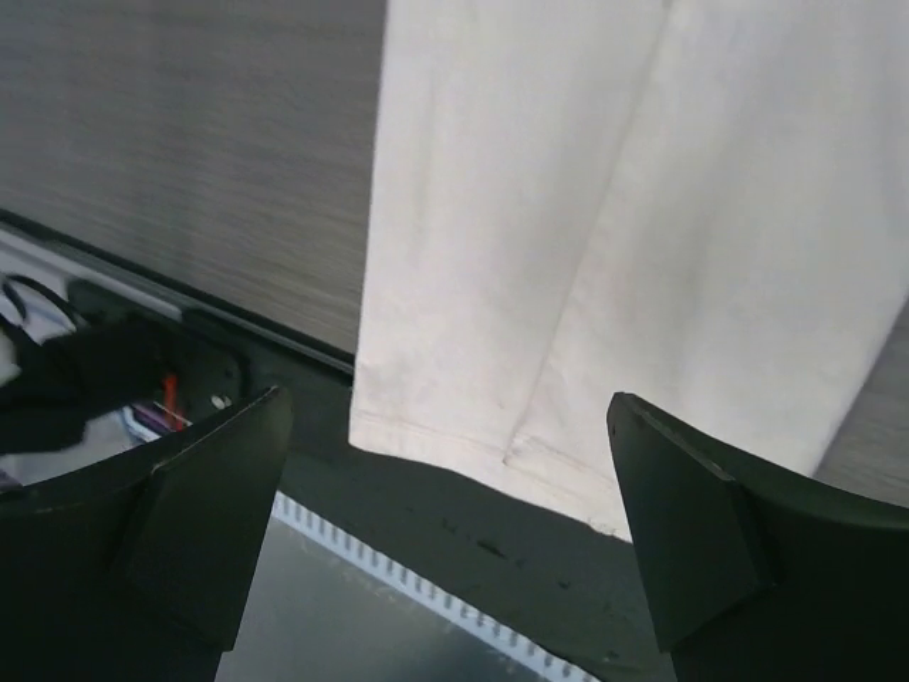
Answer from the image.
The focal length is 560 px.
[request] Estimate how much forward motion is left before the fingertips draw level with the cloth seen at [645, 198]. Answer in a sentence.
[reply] The approach depth from the fingertips to the cloth seen at [645, 198] is about 4.5 inches.
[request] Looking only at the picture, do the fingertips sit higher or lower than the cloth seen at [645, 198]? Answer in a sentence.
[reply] In the picture, the fingertips appear lower than the cloth seen at [645, 198].
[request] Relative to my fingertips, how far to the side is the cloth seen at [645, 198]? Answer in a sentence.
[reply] In the left-right direction, the cloth seen at [645, 198] is displaced from the claw by 3.2 inches right.
